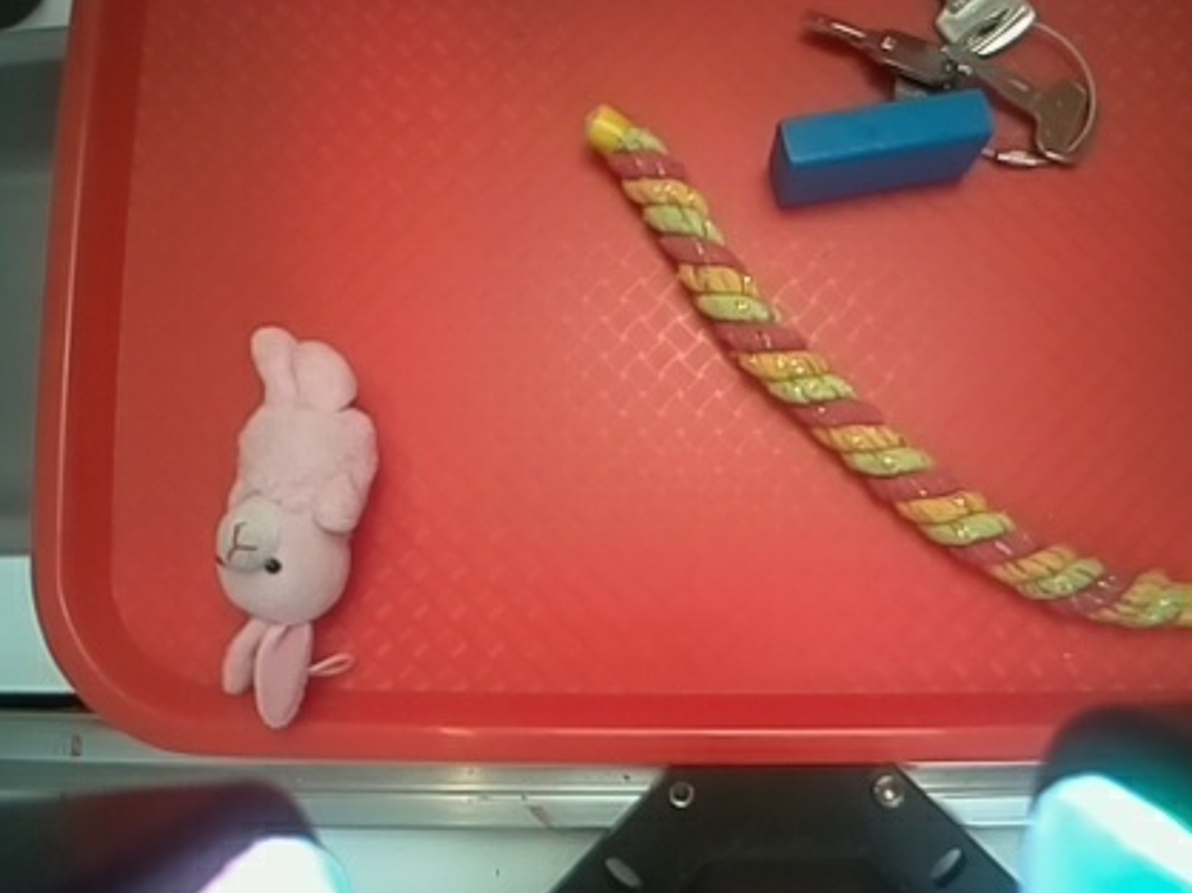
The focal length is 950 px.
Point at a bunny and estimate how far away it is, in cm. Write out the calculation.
Position in the image: (303, 443)
Edge pixels: (266, 722), (319, 343)
Apparent size = sqrt((319 - 266)^2 + (722 - 343)^2) = 383 px
True size: about 10.7 cm
Distance = focal length * true size / apparent size = 950 * 10.7 / 383 = 26.5 cm
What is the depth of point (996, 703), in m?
0.291
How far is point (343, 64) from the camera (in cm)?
30.2
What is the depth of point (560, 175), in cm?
30.1
